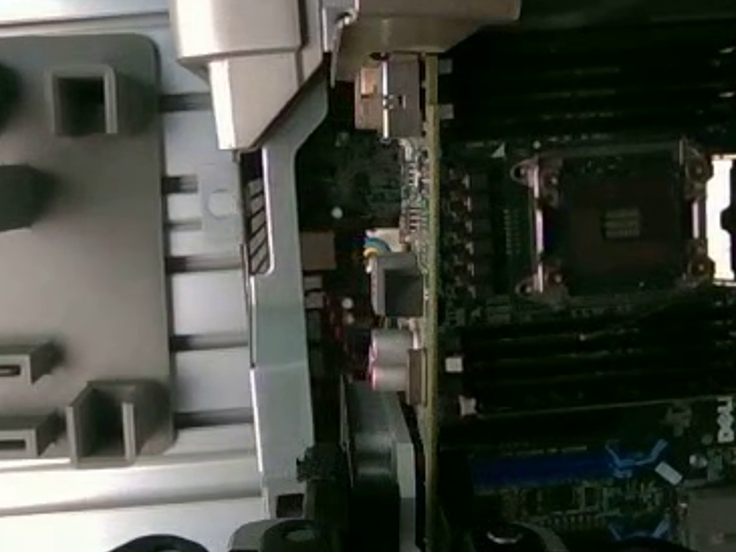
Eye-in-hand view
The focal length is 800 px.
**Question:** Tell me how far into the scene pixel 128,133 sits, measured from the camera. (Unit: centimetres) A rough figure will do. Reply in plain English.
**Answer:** Pixel 128,133 appears at a camera distance of 37 centimetres.

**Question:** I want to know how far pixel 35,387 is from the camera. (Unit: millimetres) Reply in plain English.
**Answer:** The estimated depth of pixel 35,387 from the camera is 391 millimetres.

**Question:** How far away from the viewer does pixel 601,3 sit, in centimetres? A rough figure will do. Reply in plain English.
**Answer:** From the viewpoint of this photo, pixel 601,3 is 33 centimetres away.

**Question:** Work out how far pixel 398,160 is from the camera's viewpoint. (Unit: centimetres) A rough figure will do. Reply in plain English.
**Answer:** The camera is separated from pixel 398,160 by 37 centimetres.

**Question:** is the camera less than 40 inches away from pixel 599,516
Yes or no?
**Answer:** Yes.

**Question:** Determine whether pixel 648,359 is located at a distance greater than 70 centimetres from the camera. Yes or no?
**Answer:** No.

